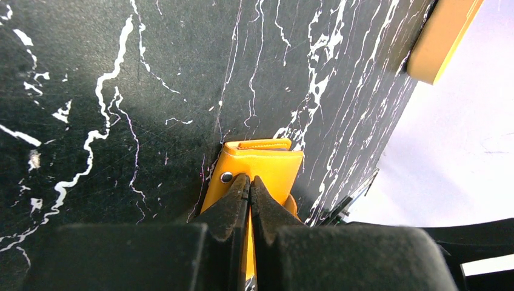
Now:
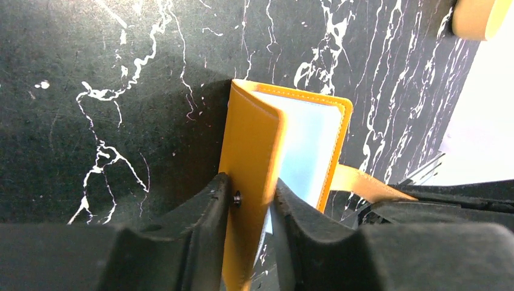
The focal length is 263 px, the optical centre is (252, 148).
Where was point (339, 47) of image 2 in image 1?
[316, 105]
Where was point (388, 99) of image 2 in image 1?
[348, 139]
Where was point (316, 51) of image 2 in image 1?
[294, 113]
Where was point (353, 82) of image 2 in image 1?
[322, 134]
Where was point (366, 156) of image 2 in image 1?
[321, 192]
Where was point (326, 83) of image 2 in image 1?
[298, 142]
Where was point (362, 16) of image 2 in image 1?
[343, 70]
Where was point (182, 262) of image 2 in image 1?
on the gripper
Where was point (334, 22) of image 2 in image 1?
[316, 82]
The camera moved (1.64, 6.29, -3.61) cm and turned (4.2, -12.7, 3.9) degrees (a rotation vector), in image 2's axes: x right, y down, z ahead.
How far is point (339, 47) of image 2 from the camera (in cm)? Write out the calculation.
Same point in image 1: (316, 105)
Lens distortion: small
Without the rotation = (316, 105) rotated by (-4.2, 12.7, -3.9) degrees = (379, 115)
Disparity in y = 115 - 47 = 68 px
Pixels from centre = 115 - 148 = -33 px
Depth = (focal length * move down - pixels from centre * move ahead) / disparity = (263 * 6.29 - (-33) * (-3.61)) / 68 = (1654.27 - 119.13) / 68 = 1535.14 / 68 = 22.6 cm
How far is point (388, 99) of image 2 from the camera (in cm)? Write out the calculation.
Same point in image 1: (348, 139)
Lens distortion: small
Without the rotation = (348, 139) rotated by (-4.2, 12.7, -3.9) degrees = (421, 149)
Disparity in y = 149 - 99 = 50 px
Pixels from centre = 149 - 148 = 1 px
Depth = (focal length * move down - pixels from centre * move ahead) / disparity = (263 * 6.29 - 1 * (-3.61)) / 50 = (1654.27 - (-3.61)) / 50 = 1657.88 / 50 = 33.2 cm
